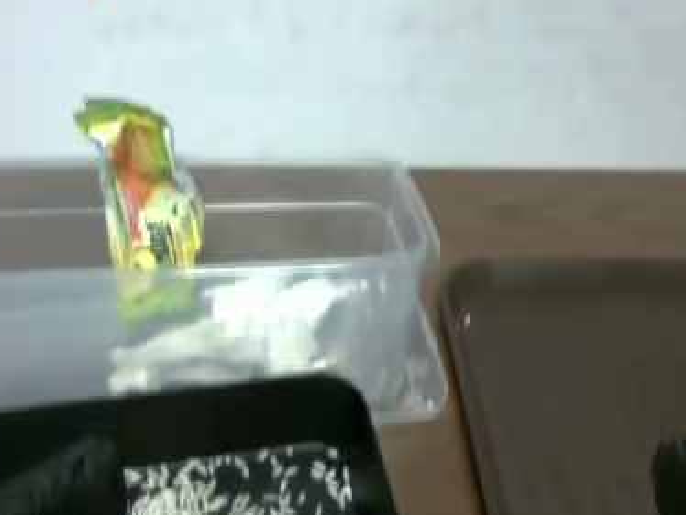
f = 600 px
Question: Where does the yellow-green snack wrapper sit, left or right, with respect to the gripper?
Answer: left

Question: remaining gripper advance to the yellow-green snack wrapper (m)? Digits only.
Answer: 0.267

